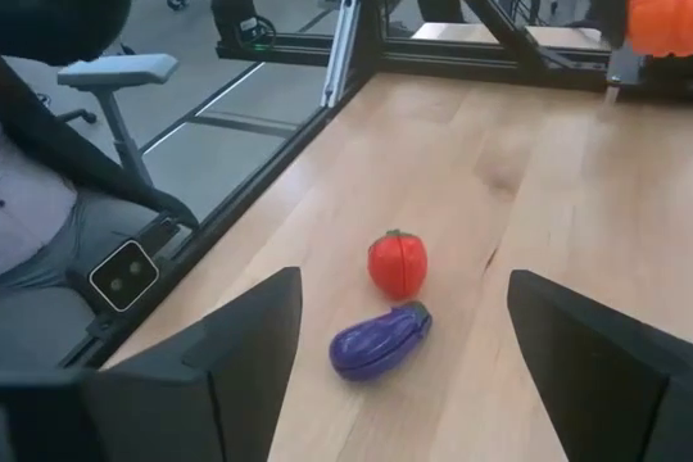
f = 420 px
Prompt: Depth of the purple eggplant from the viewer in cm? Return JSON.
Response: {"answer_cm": 25.0}

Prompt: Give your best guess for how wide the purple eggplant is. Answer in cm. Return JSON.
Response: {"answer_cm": 3.1}

